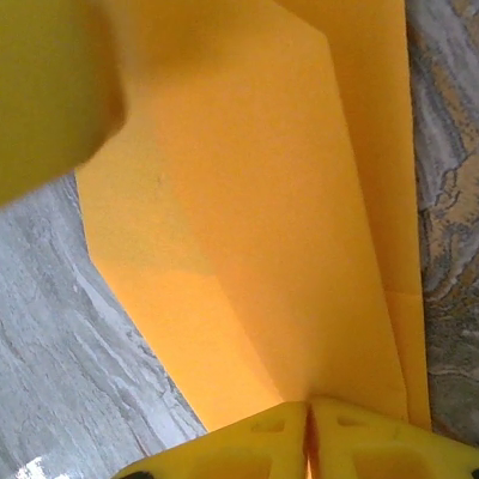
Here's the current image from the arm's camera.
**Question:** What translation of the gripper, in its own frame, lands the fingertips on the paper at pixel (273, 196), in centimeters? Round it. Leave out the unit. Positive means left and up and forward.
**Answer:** 1, 5, 1

